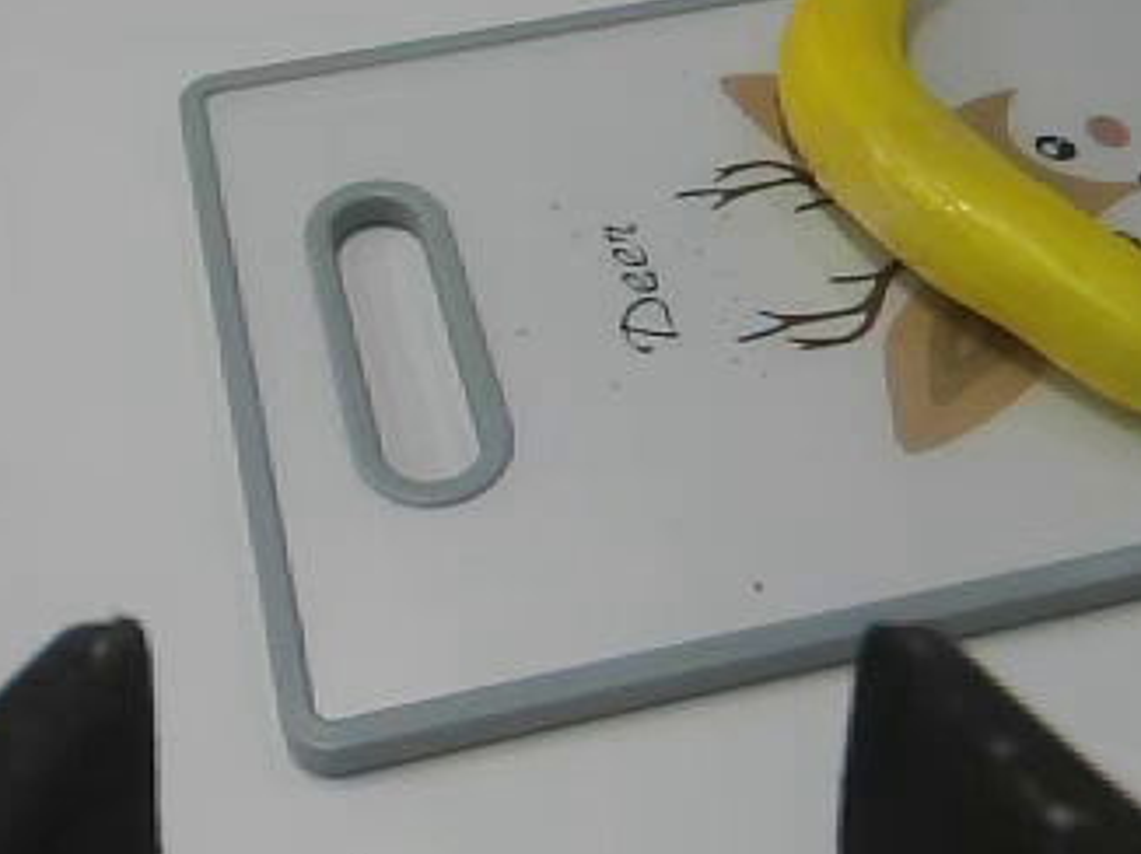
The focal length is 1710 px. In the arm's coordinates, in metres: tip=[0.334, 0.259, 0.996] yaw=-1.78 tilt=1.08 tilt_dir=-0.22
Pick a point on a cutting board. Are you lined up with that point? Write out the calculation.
Cutting board: pixel (603, 428)
Spot straight below the gripper: below the image
Error right in the image ≈ 0.035 m
Error up in the image ≈ 0.204 m
Image right, in the arm's axes = (cos(yaw), sin(yaw)) = (cos(-1.78), sin(-1.78)) = (-0.208, -0.978)
Image up, in the arm's axes = (-sin(yaw), cos(yaw)) = (0.978, -0.208)
Move = error right × image right + error up × image up = 0.035 × (-0.208, -0.978) + 0.204 × (0.978, -0.208) = (0.192, -0.077) m
New position = tip + move = (0.334, 0.259) + (0.192, -0.077) = (0.526, 0.182) m
Length of the move = √(0.192² + (-0.077)²) = 0.207 m
Lined up (within 0.02 m)? 0.207 ≥ 0.02, so no
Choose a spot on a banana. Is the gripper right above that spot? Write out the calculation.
Banana: pixel (936, 194)
Spot straight below the gripper: below the image
Error right in the image ≈ 0.119 m
Error up in the image ≈ 0.253 m
Image right, in the arm's axes = (cos(yaw), sin(yaw)) = (cos(-1.78), sin(-1.78)) = (-0.208, -0.978)
Image up, in the arm's axes = (-sin(yaw), cos(yaw)) = (0.978, -0.208)
Move = error right × image right + error up × image up = 0.119 × (-0.208, -0.978) + 0.253 × (0.978, -0.208) = (0.223, -0.169) m
New position = tip + move = (0.334, 0.259) + (0.223, -0.169) = (0.557, 0.090) m
Length of the move = √(0.223² + (-0.169)²) = 0.280 m
Lined up (within 0.02 m)? 0.280 ≥ 0.02, so no
